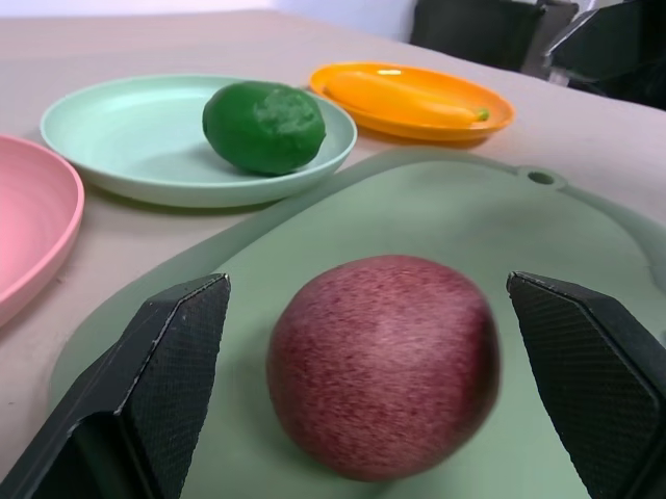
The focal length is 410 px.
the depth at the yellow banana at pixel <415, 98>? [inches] 14.9in.
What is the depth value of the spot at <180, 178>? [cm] 24.9cm.
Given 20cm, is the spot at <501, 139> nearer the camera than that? No.
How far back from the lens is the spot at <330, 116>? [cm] 30.9cm.
